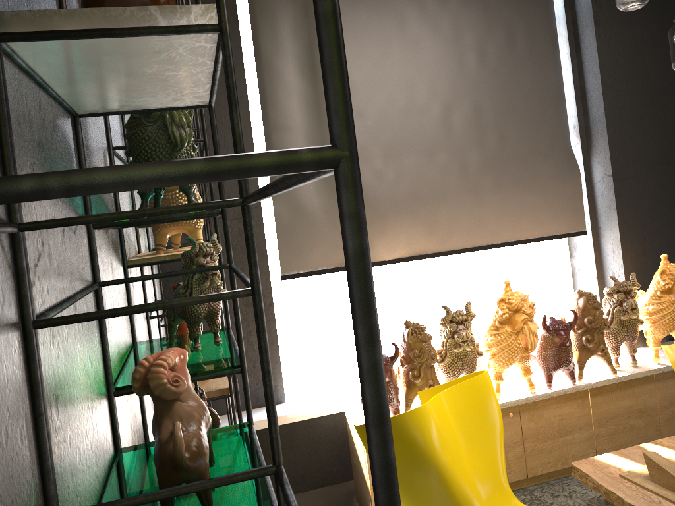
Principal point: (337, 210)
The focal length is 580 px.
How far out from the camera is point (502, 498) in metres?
2.39

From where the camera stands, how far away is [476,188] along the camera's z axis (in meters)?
3.89

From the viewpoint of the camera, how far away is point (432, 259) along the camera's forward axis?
4108 millimetres

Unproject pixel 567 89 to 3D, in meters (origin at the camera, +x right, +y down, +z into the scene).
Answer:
(1.65, -0.87, 4.17)

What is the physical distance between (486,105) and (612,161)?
92cm

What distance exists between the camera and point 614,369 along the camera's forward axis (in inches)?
133

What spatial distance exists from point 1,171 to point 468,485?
2.20 m

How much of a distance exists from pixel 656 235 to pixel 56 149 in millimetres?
4019

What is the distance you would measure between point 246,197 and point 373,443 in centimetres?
45

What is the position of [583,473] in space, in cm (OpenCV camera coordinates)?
(118, 126, 279)

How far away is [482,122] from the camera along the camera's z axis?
12.9 ft

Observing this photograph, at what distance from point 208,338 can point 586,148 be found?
3.41 metres

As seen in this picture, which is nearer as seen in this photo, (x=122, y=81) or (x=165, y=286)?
(x=122, y=81)

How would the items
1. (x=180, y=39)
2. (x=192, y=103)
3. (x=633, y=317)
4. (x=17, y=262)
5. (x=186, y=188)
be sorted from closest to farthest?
(x=17, y=262) < (x=180, y=39) < (x=192, y=103) < (x=186, y=188) < (x=633, y=317)

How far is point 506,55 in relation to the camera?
3984 mm

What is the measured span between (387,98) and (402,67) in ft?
0.77

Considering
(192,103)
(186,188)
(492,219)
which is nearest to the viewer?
(192,103)

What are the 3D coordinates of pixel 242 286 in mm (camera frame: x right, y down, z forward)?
(-569, 458, 3507)

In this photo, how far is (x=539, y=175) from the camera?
401cm

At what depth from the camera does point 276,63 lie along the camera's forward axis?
3.60 metres

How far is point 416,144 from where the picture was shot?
380 centimetres

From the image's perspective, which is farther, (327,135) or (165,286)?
(327,135)
